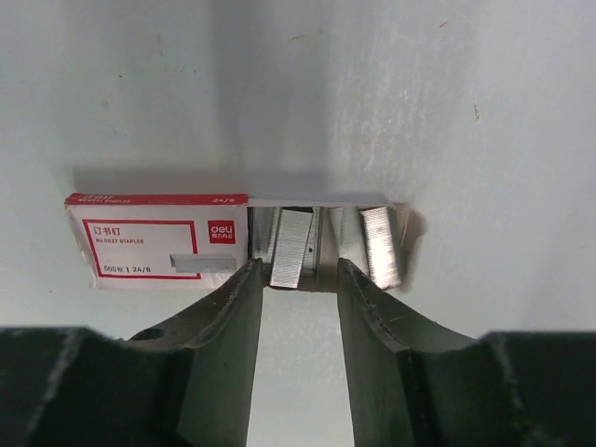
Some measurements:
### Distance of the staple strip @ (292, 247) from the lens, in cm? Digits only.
14.2

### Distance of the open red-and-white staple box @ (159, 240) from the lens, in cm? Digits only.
13.6

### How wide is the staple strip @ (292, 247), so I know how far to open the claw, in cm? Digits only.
1.2

